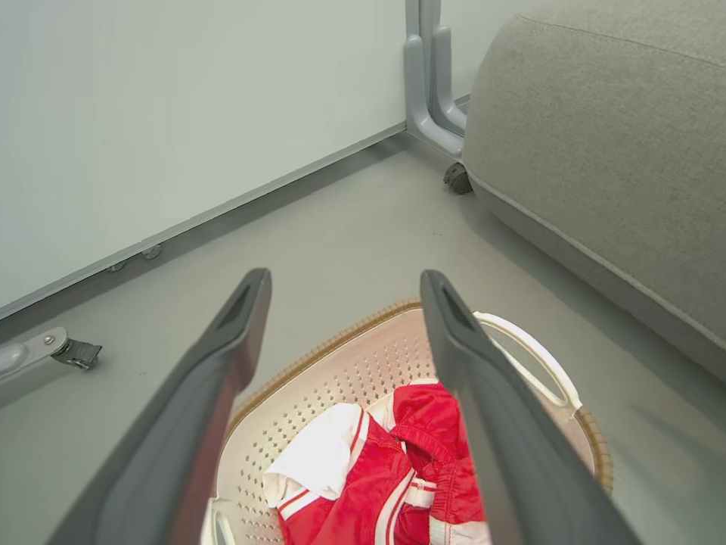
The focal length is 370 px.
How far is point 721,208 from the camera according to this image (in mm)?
315

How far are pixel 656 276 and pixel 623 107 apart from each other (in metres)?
0.173

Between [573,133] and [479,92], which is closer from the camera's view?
[573,133]

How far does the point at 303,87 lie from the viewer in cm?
60.5

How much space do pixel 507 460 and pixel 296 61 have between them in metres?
0.642

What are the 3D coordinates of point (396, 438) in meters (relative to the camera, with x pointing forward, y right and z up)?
(0.405, 0.036, -0.178)

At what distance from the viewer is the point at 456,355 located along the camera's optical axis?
85mm

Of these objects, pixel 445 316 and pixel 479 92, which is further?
pixel 479 92

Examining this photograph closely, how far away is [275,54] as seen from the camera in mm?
547

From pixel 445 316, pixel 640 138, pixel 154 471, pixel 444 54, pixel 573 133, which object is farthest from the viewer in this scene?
pixel 444 54

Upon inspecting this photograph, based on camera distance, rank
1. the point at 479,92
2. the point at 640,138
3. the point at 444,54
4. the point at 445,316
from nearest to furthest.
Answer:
the point at 445,316 < the point at 640,138 < the point at 479,92 < the point at 444,54

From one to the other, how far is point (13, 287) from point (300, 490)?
55.1 cm

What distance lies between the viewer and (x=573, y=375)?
0.477m

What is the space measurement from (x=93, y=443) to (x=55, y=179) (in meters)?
0.372

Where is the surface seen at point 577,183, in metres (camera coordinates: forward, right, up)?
(0.420, 0.236, 0.098)

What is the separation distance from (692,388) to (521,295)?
0.217 metres

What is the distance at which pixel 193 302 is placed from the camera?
2.012 ft

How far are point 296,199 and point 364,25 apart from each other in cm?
33.6

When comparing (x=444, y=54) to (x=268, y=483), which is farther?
(x=444, y=54)

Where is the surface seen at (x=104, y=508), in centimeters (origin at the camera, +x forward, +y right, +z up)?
(4.9, -3.6, -3.3)

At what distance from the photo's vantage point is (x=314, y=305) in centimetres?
58.8

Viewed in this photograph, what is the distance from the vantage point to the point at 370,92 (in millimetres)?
684

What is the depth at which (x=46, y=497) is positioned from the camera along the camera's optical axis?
0.433 metres
